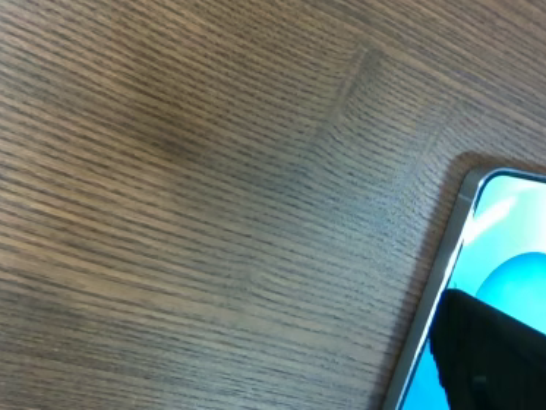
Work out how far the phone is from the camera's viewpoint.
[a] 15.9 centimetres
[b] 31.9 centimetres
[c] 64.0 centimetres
a
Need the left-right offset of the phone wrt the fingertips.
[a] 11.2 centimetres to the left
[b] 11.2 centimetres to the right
b
